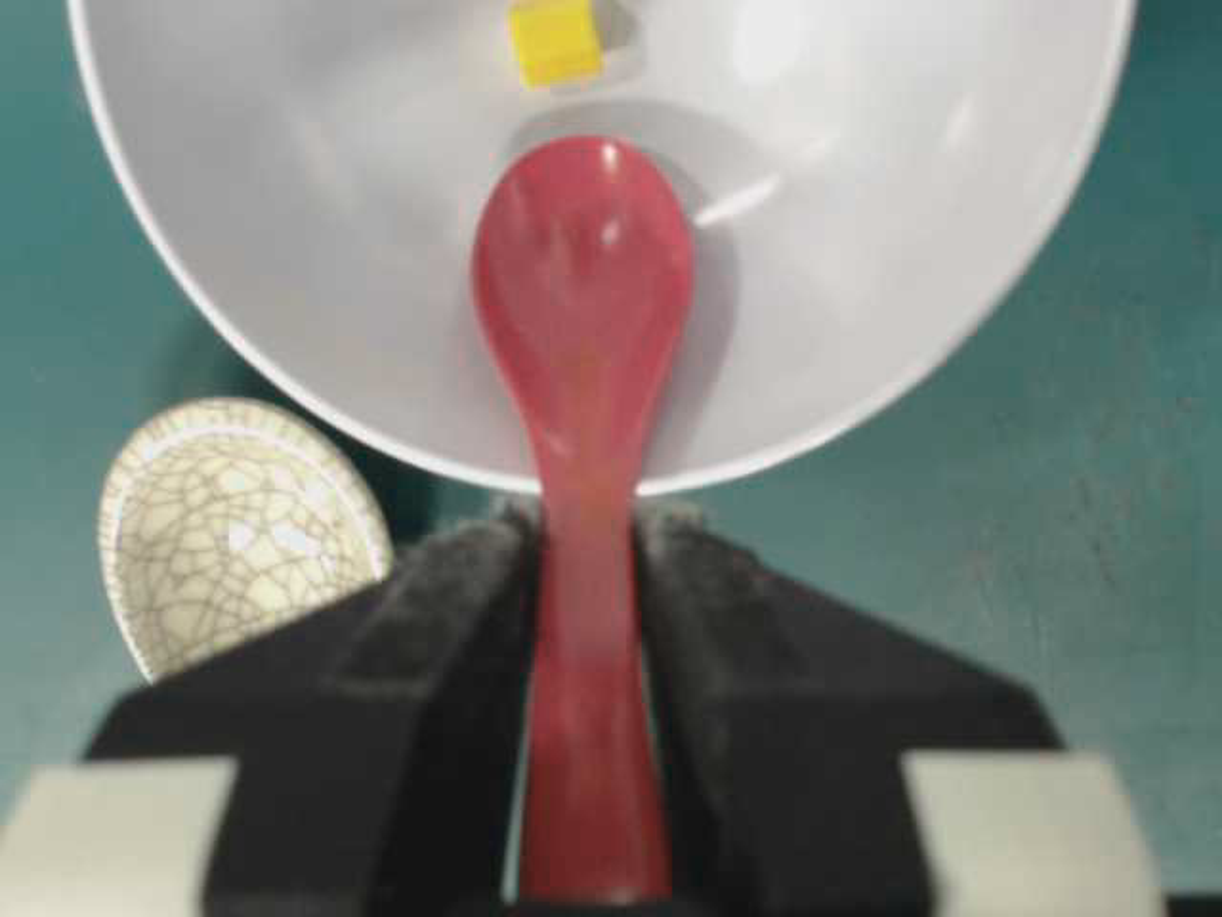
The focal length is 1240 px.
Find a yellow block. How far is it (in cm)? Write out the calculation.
Location: (556, 39)
Edge pixels: (512, 46), (597, 32)
Size in the image = √((597 − 512)² + (46 − 32)²) = 86 px
Real size ≈ 1.5 cm
Depth = focal length × real size / size in the image = 1240 × 1.5 / 86 = 21.6 cm
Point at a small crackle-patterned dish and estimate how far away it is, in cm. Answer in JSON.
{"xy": [230, 528], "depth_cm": 26.2}
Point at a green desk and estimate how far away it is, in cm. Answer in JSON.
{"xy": [1070, 518], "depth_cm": 24.8}
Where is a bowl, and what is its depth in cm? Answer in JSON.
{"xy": [919, 287], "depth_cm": 19.2}
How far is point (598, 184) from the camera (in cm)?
20.2
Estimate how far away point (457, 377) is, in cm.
21.3
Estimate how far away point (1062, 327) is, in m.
0.237
